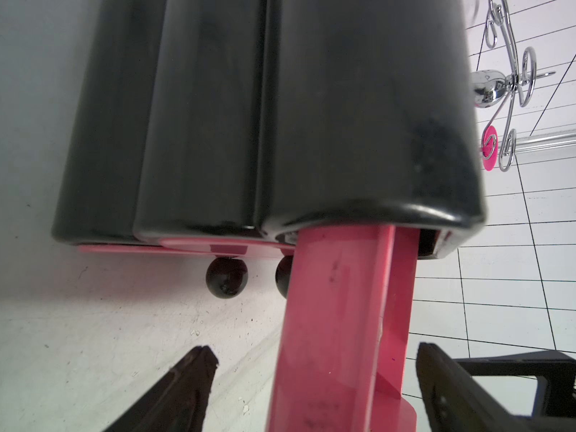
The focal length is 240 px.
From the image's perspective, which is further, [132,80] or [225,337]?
[225,337]

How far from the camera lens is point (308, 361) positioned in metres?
0.066

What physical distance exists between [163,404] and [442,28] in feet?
0.388

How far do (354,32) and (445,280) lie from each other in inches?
29.49

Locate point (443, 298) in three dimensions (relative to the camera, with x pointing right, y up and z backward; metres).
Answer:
(0.426, -0.212, -0.632)

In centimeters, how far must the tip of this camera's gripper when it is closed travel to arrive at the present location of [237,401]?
19.3

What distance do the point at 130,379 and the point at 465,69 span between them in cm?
21.7

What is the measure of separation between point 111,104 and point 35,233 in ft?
0.233

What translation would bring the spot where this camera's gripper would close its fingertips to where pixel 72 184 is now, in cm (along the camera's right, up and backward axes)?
(-9.4, 6.2, -1.0)

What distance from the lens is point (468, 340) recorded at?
1.908 feet

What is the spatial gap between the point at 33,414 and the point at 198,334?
93 mm

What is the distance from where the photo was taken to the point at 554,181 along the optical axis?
59.0 cm

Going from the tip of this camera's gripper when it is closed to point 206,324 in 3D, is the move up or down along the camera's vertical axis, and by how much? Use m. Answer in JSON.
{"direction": "down", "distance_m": 0.036}

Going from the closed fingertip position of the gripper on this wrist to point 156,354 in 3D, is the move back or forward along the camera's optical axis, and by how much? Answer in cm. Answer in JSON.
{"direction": "forward", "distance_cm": 7.6}

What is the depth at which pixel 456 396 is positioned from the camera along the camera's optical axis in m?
0.065

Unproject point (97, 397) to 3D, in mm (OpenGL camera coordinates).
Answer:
(-105, -94, -141)

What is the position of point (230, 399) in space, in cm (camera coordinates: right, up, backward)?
(-5.3, -16.1, -23.0)

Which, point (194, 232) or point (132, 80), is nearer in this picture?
point (194, 232)

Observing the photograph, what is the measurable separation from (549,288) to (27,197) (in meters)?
0.874

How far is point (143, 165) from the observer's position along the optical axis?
8.8 centimetres

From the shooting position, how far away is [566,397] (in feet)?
0.470

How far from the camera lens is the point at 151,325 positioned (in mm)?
169

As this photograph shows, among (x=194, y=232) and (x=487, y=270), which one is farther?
(x=487, y=270)

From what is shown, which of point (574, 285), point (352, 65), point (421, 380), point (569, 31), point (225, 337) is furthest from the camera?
point (574, 285)

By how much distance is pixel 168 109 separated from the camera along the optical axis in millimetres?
84

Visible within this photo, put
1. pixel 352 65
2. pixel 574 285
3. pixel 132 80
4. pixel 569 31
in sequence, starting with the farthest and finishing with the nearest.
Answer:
1. pixel 574 285
2. pixel 569 31
3. pixel 132 80
4. pixel 352 65

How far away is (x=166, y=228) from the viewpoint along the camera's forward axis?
0.078 metres
